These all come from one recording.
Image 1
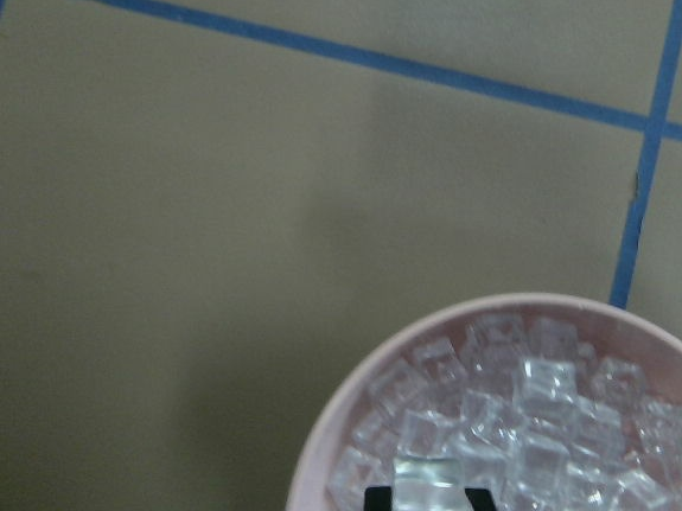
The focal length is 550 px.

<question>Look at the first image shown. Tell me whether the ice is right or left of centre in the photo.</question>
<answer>right</answer>
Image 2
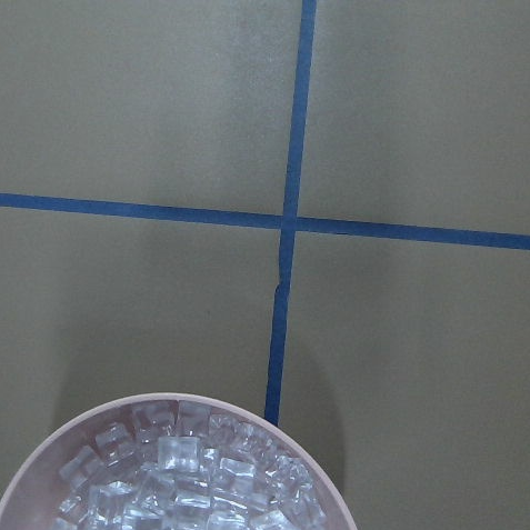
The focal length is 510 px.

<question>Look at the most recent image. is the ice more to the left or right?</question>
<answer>left</answer>
